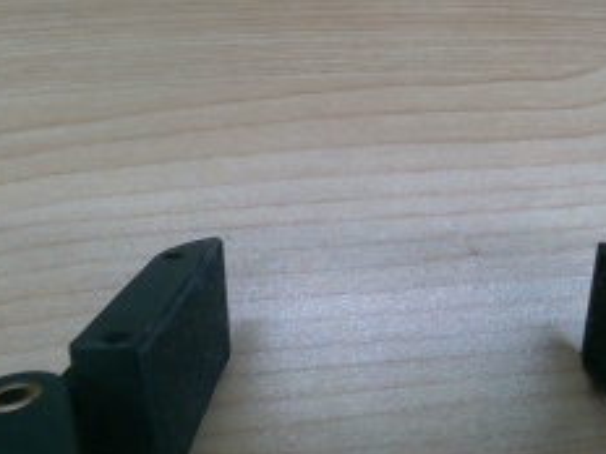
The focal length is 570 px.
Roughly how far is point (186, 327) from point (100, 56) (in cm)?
10.1

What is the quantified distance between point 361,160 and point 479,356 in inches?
1.99

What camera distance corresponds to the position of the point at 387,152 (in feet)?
0.422

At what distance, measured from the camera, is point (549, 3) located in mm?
151

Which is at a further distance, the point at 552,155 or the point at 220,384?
the point at 552,155

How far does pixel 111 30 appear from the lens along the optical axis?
156 mm

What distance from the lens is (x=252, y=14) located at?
0.156 meters

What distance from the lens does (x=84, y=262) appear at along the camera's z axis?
119 millimetres

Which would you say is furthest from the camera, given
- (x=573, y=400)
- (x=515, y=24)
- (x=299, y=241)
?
(x=515, y=24)

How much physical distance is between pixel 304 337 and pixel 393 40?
3.30 inches

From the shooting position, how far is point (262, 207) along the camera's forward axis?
123 mm

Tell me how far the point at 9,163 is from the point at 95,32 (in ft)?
0.145

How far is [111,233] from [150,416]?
65 mm

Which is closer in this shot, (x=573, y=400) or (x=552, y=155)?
(x=573, y=400)

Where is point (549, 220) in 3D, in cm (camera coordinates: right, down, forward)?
(5.2, -0.1, 11.6)

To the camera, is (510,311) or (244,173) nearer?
(510,311)

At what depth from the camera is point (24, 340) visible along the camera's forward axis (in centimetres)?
11.1

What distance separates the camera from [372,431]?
0.097 m

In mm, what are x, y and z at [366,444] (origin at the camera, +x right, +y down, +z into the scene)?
(11, 38, 96)

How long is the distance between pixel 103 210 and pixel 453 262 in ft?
0.246

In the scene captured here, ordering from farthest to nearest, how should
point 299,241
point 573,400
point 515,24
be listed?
1. point 515,24
2. point 299,241
3. point 573,400

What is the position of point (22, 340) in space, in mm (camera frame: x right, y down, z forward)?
(-53, 22, 111)

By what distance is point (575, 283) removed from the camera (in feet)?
0.355
